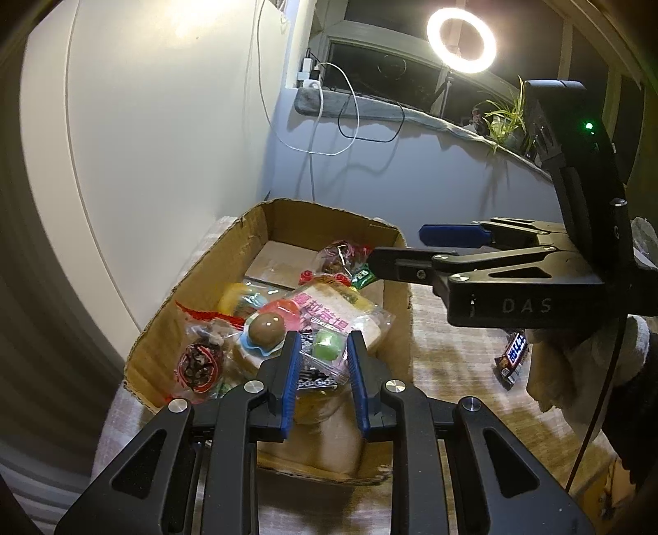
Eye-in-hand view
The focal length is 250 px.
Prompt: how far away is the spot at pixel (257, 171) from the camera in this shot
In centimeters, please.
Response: Approx. 54.9 centimeters.

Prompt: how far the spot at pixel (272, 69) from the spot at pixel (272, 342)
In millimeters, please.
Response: Approx. 578 millimeters.

